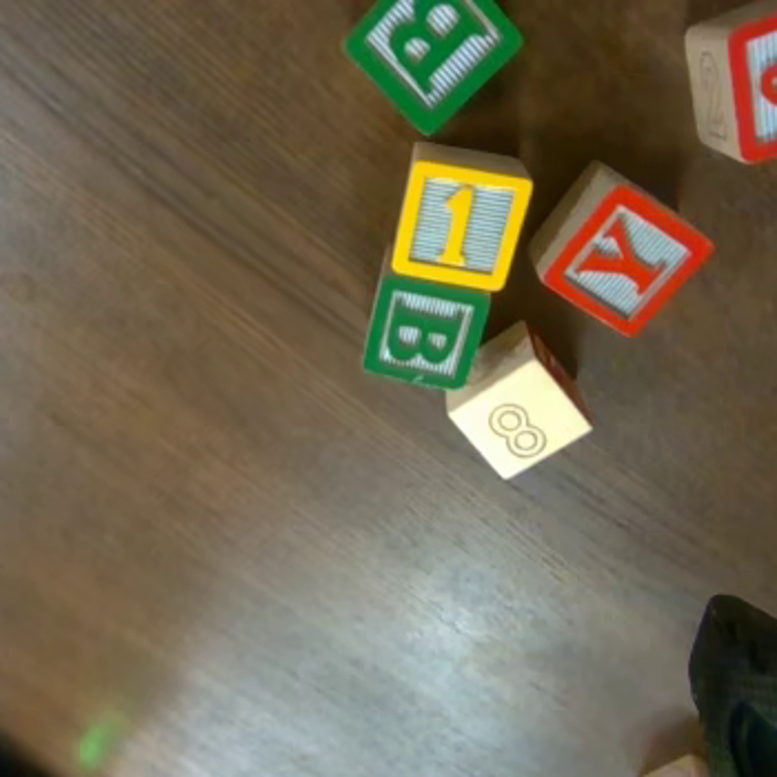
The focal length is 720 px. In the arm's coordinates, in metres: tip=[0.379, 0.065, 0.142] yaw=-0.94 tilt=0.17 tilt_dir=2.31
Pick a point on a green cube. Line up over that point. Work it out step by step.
Green cube: pixel (429, 314)
Spot straight below the gripper: (363, 325)
Offset right in the picture ≈ 0.019 m
Offset up in the picture ≈ 0.005 m
Picture right, in the arm's axes = (cos(yaw), sin(yaw)) = (cos(-0.94), sin(-0.94)) = (0.590, -0.808)
Picture up, in the arm's axes = (-sin(yaw), cos(yaw)) = (0.808, 0.590)
Move = offset right · picture right + offset up · picture up = 0.019 · (0.590, -0.808) + 0.005 · (0.808, 0.590) = (0.015, -0.012) m
New position = tip + move = (0.379, 0.065) + (0.015, -0.012) = (0.394, 0.053) m
Length of the move = √(0.015² + (-0.012)²) = 0.019 m
Lined up before moving (within 0.02 m)? 0.019 < 0.02, so yes
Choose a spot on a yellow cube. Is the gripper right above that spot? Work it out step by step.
Yellow cube: pixel (467, 187)
Spot straight below the gripper: (363, 325)
Offset right in the picture ≈ 0.024 m
Offset up in the picture ≈ 0.040 m
Picture right, in the arm's axes = (cos(yaw), sin(yaw)) = (cos(-0.94), sin(-0.94)) = (0.590, -0.808)
Picture up, in the arm's axes = (-sin(yaw), cos(yaw)) = (0.808, 0.590)
Move = offset right · picture right + offset up · picture up = 0.024 · (0.590, -0.808) + 0.040 · (0.808, 0.590) = (0.046, 0.004) m
New position = tip + move = (0.379, 0.065) + (0.046, 0.004) = (0.425, 0.069) m
Length of the move = √(0.046² + 0.004²) = 0.046 m
Lined up (within 0.02 m)? 0.046 ≥ 0.02, so no
